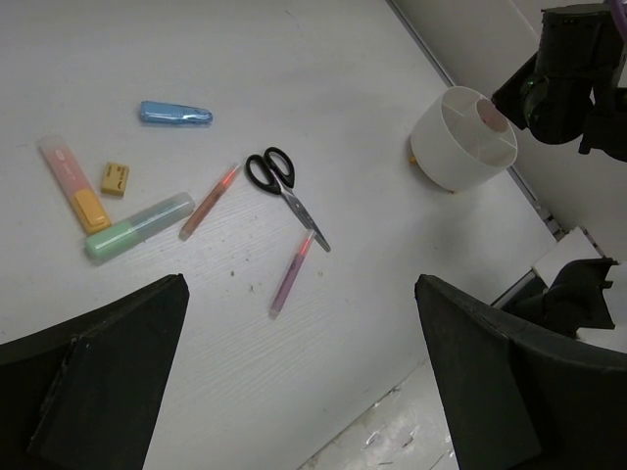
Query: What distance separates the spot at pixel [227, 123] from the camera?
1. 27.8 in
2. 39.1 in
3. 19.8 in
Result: 3
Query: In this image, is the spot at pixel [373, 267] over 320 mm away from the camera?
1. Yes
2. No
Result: 1
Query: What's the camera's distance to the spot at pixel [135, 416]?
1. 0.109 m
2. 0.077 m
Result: 1
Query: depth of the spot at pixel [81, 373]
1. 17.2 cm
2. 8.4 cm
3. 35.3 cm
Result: 2
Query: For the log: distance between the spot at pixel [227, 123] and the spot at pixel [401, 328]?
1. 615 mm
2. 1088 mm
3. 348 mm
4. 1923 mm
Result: 3
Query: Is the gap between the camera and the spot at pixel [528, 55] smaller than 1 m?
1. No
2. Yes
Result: 2
